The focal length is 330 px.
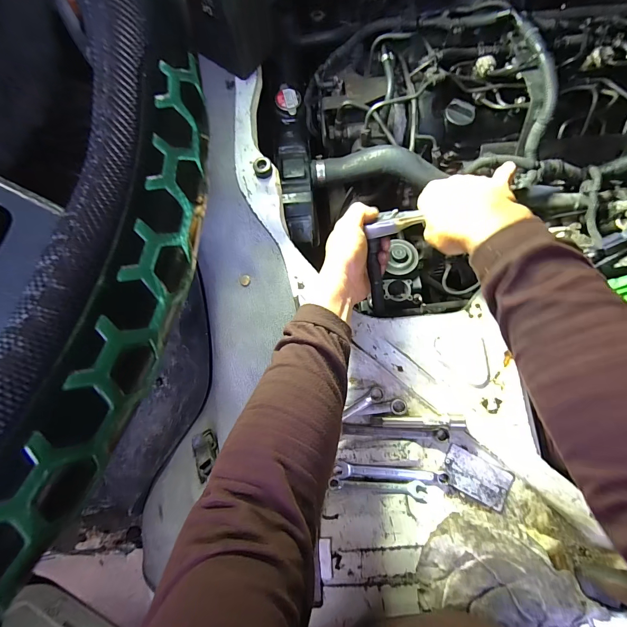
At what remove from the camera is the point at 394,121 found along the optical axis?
542mm

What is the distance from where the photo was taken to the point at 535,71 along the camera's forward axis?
479 mm

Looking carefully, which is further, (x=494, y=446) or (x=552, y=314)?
(x=494, y=446)

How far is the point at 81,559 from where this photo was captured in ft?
3.14

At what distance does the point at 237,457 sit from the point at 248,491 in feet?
0.09

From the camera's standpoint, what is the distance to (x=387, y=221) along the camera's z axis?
16.72 inches

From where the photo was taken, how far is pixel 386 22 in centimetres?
51.8

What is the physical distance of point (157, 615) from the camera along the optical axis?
205 millimetres

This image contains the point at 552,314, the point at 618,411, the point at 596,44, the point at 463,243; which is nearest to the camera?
the point at 618,411

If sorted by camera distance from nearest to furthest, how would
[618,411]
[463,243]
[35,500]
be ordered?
[35,500], [618,411], [463,243]

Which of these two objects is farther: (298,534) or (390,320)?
(390,320)

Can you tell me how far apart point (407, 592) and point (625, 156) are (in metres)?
0.68

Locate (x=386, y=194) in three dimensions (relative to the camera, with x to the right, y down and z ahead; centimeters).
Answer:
(13.1, -21.3, 59.4)

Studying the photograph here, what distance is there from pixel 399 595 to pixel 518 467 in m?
0.22

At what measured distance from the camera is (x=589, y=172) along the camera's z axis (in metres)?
0.51

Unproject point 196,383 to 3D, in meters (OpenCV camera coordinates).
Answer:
(-0.218, 0.131, 0.619)

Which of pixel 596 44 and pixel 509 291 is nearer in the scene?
pixel 509 291

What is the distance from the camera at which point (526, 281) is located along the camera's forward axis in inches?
10.79

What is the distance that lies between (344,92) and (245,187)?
9.54 inches

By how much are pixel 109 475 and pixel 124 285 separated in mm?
728

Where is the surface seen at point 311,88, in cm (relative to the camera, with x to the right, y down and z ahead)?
(-0.4, -36.9, 54.2)

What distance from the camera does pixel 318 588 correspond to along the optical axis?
1.280ft

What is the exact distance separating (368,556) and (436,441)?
165 mm
